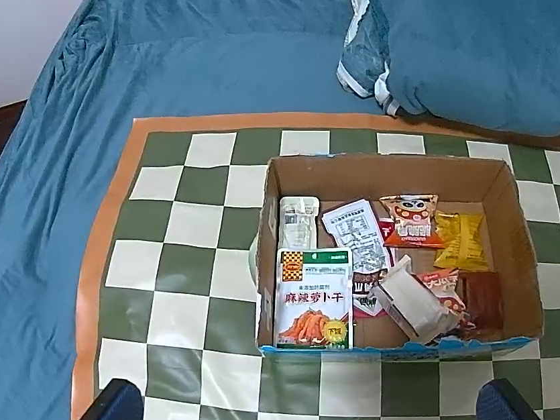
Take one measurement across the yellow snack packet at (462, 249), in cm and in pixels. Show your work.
Physical size ≈ 8.0 cm
Edge pixels: (462, 213), (462, 270)
Size in the image = 270 - 213 = 57 px
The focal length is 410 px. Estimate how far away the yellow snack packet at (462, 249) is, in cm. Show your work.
Depth = focal length · physical size / size in the image = 410 · 8.0 / 57 = 57.5 cm
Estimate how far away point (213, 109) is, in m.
0.685
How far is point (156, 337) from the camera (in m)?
0.529
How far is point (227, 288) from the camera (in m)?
0.556
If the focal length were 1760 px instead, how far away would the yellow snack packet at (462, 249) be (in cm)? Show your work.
Depth = focal length · physical size / size in the image = 1760 · 8.0 / 57 = 247.0 cm
